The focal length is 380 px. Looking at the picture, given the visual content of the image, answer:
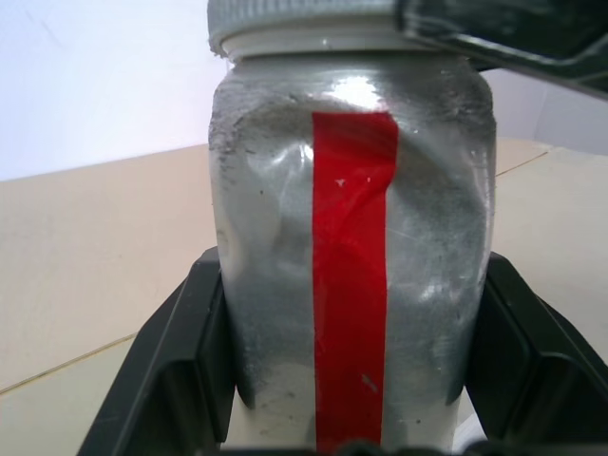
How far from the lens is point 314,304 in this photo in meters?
0.06

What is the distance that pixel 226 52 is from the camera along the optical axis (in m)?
0.06

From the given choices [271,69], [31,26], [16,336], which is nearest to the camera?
[271,69]

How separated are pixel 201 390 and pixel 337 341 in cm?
2.3

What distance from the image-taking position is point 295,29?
5.4 centimetres

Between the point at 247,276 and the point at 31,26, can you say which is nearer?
the point at 247,276

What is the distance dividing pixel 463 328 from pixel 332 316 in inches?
0.95

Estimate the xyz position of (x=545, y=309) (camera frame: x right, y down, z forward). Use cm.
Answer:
(4.2, 1.4, 6.4)

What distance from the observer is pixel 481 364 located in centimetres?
7.0

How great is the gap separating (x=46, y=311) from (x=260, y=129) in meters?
0.29

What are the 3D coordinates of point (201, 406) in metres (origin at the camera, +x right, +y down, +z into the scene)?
(-0.017, 0.029, 0.062)

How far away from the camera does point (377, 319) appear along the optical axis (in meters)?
0.06

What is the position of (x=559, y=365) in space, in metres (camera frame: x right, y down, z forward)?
(0.040, 0.021, 0.058)

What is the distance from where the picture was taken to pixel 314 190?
2.21 inches

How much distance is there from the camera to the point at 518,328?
0.06 meters

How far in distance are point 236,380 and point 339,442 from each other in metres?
0.02

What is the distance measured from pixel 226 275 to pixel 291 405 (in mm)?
27

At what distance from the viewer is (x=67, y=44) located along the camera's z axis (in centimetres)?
48.8

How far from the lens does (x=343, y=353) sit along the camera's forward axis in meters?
0.06

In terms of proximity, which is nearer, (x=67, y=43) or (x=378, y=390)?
(x=378, y=390)

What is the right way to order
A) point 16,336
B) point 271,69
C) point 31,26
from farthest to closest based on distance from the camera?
point 31,26, point 16,336, point 271,69

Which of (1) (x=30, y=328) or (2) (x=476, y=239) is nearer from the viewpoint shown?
(2) (x=476, y=239)

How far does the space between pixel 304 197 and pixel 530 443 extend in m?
0.06
